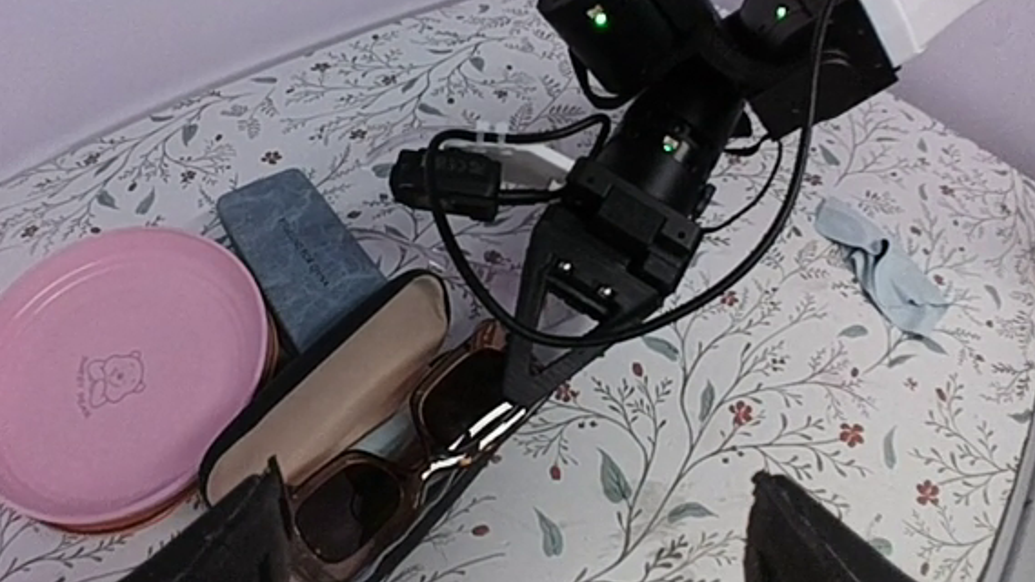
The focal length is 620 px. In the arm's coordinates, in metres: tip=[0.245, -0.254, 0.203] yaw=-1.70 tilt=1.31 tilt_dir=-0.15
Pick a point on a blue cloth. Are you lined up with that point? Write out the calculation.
Blue cloth: at (894, 282)
Spot straight below the gripper: below the image
Offset right in the image: about 0.302 m
Offset up in the image: about 0.231 m
Image right, in the arm's axes = (cos(yaw), sin(yaw)) = (cos(-1.70), sin(-1.70)) = (-0.129, -0.992)
Image up, in the arm's axes = (-sin(yaw), cos(yaw)) = (0.992, -0.129)
Move = offset right * image right + offset up * image up = 0.302 * (-0.129, -0.992) + 0.231 * (0.992, -0.129) = (0.190, -0.329) m
New position = tip + move = (0.245, -0.254) + (0.190, -0.329) = (0.435, -0.583) m
Length of the move = sqrt(0.190^2 + (-0.329)^2) = 0.380 m
Lined up (within 0.02 m)? 0.380 >= 0.02, so no
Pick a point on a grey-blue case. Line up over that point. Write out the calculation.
Grey-blue case: at (311, 268)
Spot straight below the gripper: below the image
Offset right in the image: about -0.105 m
Offset up in the image: about 0.199 m
Image right, in the arm's axes = (cos(yaw), sin(yaw)) = (cos(-1.70), sin(-1.70)) = (-0.129, -0.992)
Image up, in the arm's axes = (-sin(yaw), cos(yaw)) = (0.992, -0.129)
Move = offset right * image right + offset up * image up = -0.105 * (-0.129, -0.992) + 0.199 * (0.992, -0.129) = (0.211, 0.078) m
New position = tip + move = (0.245, -0.254) + (0.211, 0.078) = (0.456, -0.176) m
Length of the move = sqrt(0.211^2 + 0.078^2) = 0.225 m
Lined up to begin with (within 0.02 m)? 0.225 >= 0.02, so no
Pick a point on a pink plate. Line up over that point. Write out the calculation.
Pink plate: at (113, 362)
Spot straight below the gripper: below the image
Offset right in the image: about -0.215 m
Offset up in the image: about 0.127 m
Image right, in the arm's axes = (cos(yaw), sin(yaw)) = (cos(-1.70), sin(-1.70)) = (-0.129, -0.992)
Image up, in the arm's axes = (-sin(yaw), cos(yaw)) = (0.992, -0.129)
Move = offset right * image right + offset up * image up = -0.215 * (-0.129, -0.992) + 0.127 * (0.992, -0.129) = (0.154, 0.197) m
New position = tip + move = (0.245, -0.254) + (0.154, 0.197) = (0.399, -0.057) m
Length of the move = sqrt(0.154^2 + 0.197^2) = 0.250 m
Lined up to begin with (within 0.02 m)? 0.250 >= 0.02, so no
